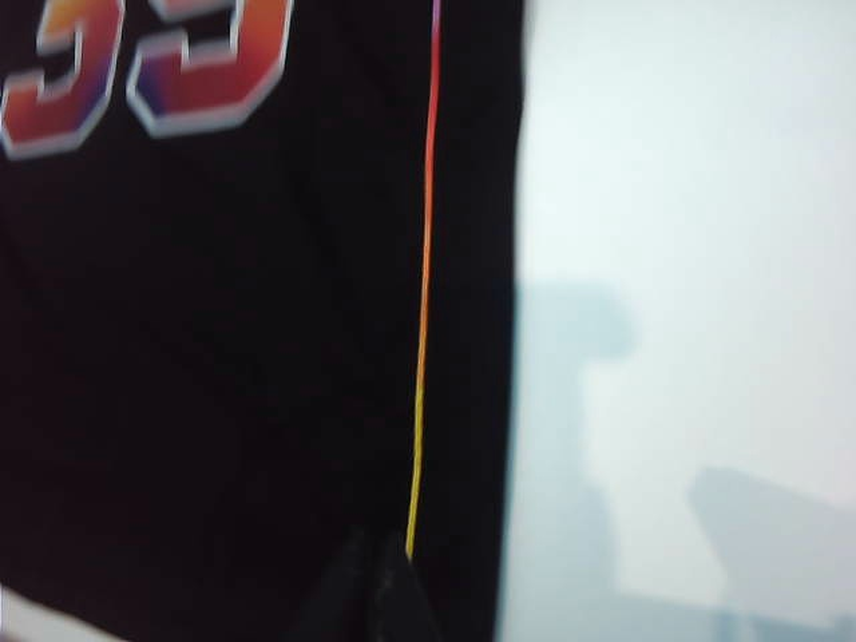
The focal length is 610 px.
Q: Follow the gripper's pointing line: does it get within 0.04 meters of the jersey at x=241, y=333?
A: no
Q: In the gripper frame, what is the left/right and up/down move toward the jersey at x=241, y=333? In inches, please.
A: left: 3 inches; down: 2 inches
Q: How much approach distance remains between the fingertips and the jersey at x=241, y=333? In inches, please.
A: around 6 inches
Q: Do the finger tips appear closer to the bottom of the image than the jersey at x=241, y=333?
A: yes
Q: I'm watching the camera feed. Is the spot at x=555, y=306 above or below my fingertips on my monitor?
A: above
